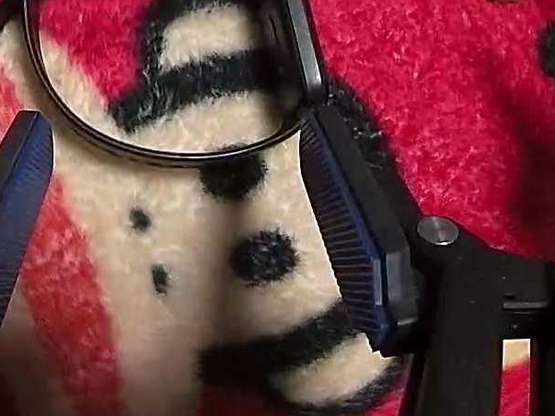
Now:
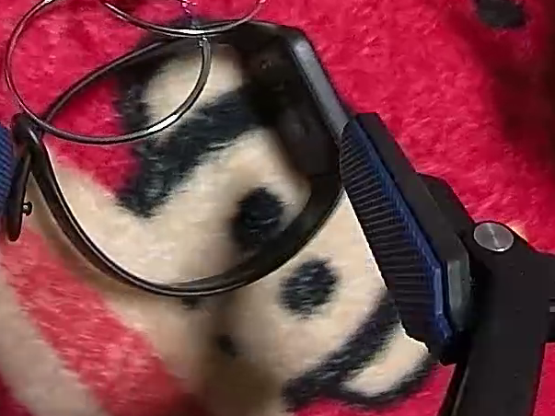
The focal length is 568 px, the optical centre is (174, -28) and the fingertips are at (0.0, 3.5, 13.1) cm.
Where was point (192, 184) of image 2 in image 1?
[180, 117]
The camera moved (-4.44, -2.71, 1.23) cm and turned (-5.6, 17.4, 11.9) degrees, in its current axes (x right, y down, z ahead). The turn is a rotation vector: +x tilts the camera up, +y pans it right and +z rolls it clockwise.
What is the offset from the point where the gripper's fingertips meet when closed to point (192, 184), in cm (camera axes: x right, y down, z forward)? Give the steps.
In image 1: (180, 117)
Lens distortion: small
Without the rotation = (180, 117) rotated by (5.6, -17.4, -11.9) degrees = (31, 77)
Parallax in x = 31 - 192 = -161 px
Pixels from centre = 31 - 174 = -143 px
Depth = (focal length * move right - pixels from centre * move ahead) / parallax = (568 * (-4.44) - (-143) * 1.23) / (-161) = (-2521.92 - (-175.89)) / (-161) = -2346.03 / (-161) = 14.6 cm
Right of the camera ≈ 0.5 cm
Down from the camera ≈ 5.7 cm
Offset = (right, down, depth) - fingertips = (0.5, 5.7, 14.6) - (0.0, 3.5, 13.1) = (0.5, 2.2, 1.5) cm
Between the fingers? no
